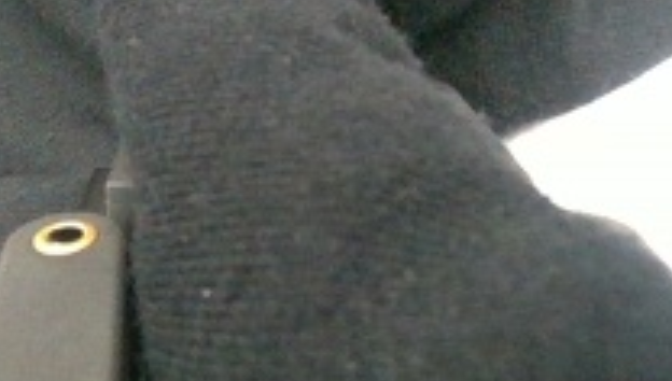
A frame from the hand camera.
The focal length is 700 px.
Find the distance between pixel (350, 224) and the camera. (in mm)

62 millimetres

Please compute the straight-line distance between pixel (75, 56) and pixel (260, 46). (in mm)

69 millimetres

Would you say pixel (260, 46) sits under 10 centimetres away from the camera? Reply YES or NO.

YES

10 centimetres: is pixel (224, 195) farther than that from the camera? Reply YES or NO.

NO

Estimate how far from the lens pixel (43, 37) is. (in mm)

130 millimetres

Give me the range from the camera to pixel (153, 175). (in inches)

2.8 inches

